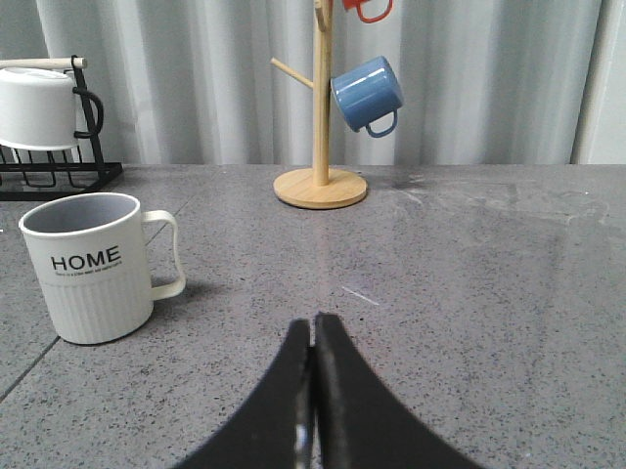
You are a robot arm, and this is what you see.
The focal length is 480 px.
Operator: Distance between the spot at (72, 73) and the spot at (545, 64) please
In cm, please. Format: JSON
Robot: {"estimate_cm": 66}
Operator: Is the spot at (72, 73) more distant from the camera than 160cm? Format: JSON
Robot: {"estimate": false}
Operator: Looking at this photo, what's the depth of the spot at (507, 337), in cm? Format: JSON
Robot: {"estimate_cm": 36}
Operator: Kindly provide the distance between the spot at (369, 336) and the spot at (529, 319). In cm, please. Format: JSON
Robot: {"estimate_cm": 13}
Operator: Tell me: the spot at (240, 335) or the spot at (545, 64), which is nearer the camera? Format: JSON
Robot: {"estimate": "spot at (240, 335)"}
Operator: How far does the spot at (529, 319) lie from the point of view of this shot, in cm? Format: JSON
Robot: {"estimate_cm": 38}
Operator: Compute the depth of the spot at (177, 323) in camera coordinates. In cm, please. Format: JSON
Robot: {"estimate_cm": 39}
